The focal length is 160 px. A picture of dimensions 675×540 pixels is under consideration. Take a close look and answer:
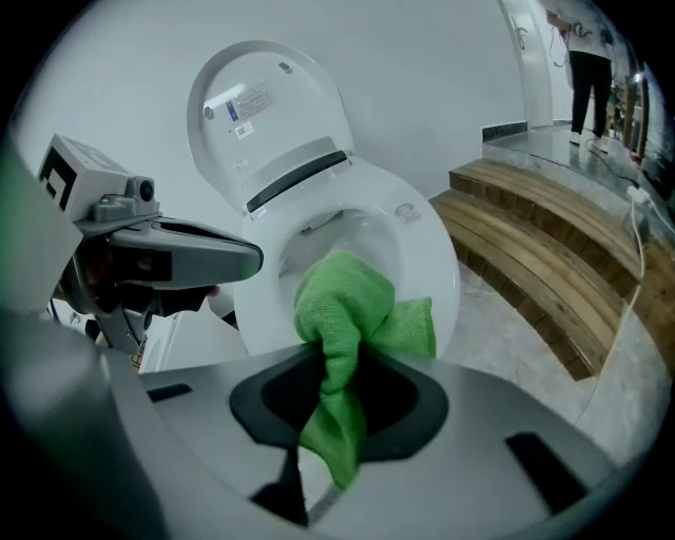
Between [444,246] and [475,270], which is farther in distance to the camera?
[475,270]

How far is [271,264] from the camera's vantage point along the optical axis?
0.998 ft

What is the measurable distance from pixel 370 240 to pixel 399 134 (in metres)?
0.55

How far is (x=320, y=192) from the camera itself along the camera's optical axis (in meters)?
0.37

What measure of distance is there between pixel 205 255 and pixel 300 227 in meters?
0.29

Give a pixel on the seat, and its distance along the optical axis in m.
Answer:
[422,244], 0.172 m

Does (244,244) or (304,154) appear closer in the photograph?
(244,244)

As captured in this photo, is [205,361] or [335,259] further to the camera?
[205,361]

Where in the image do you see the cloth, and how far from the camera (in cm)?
[343,317], 9.7 cm

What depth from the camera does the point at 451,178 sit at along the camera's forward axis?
0.74 meters

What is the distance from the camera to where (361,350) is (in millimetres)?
93

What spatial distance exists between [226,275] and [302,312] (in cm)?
6.0

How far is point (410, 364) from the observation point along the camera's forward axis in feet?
0.23

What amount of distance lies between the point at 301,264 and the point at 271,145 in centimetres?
36.8

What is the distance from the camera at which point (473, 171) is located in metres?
0.65

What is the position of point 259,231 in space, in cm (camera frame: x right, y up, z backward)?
(-19.6, 8.5, -35.8)

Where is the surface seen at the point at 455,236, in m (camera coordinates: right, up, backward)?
(0.465, 0.120, -0.561)

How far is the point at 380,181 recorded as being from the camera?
0.964 ft

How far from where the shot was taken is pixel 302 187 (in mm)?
367
